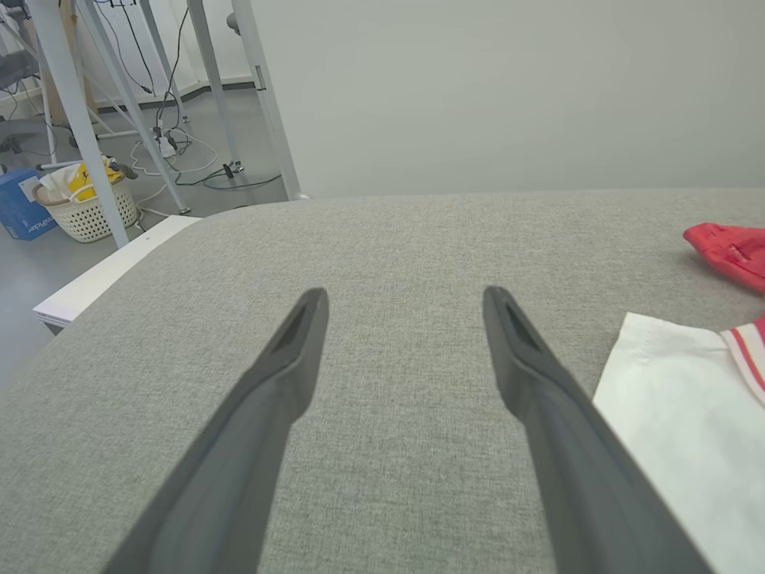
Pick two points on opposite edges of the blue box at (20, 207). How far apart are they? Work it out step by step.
Real span ≈ 21.1 cm
Edges: (4, 174), (34, 236)
Apparent span = sqrt((34 - 4)^2 + (236 - 174)^2) = 69 px
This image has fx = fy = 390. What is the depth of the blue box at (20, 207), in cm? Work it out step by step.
Distance = focal length * real span / apparent span = 390 * 21.1 / 69 = 119.3 cm
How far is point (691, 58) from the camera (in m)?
0.461
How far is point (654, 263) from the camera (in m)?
0.251
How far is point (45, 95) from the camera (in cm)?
178.4
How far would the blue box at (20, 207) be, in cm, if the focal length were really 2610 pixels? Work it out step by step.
Distance = focal length * real span / apparent span = 2610 * 21.1 / 69 = 798.1 cm
